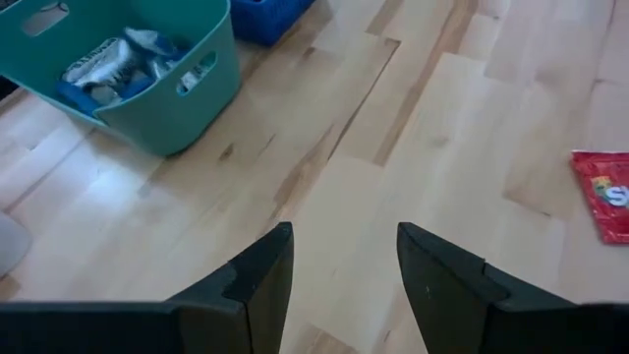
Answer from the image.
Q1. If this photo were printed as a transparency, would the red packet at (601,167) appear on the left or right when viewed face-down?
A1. Left

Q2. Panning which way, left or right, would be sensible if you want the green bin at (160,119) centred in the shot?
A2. Left

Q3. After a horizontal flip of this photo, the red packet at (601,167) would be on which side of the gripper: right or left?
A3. Left

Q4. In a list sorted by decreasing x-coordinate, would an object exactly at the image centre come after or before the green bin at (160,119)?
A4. Before

